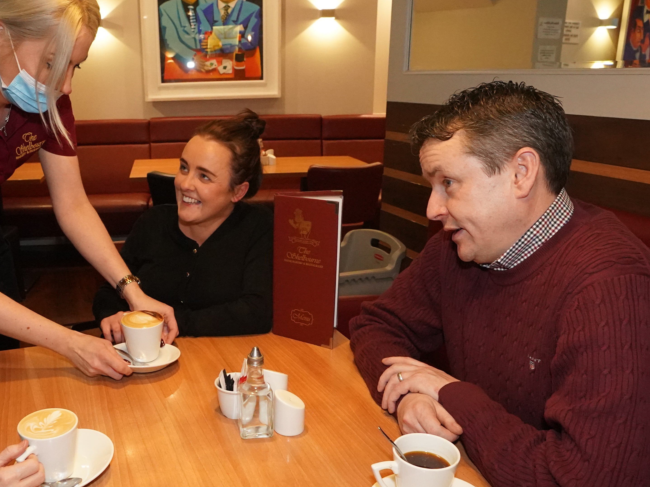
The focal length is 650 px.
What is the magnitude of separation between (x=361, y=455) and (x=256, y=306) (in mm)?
767

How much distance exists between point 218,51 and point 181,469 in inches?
255

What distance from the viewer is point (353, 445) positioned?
4.17 ft

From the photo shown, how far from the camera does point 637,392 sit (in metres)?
1.13

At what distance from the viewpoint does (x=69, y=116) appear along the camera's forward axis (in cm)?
200

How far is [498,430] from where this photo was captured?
1.20 meters

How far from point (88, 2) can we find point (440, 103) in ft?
5.14

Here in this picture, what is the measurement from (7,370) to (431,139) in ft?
3.79

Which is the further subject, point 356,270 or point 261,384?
point 356,270

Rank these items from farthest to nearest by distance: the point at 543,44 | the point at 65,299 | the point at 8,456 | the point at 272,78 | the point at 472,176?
the point at 272,78, the point at 65,299, the point at 543,44, the point at 472,176, the point at 8,456

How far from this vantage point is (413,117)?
3.02m

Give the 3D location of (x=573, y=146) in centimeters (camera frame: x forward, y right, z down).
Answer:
(162, 54, -21)

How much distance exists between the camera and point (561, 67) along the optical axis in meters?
2.27

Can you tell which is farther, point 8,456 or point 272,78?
point 272,78

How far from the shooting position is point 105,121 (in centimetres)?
665

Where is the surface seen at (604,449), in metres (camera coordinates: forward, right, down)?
(1.09, 0.43, 0.33)

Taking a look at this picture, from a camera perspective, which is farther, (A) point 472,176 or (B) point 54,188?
(B) point 54,188

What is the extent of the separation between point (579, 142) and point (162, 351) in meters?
1.38

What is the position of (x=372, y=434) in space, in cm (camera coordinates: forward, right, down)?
(132, 9, 39)

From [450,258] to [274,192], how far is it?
3684mm

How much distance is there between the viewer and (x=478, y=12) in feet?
10.1

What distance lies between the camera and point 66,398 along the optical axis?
1.39 m

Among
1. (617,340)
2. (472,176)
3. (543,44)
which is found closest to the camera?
(617,340)
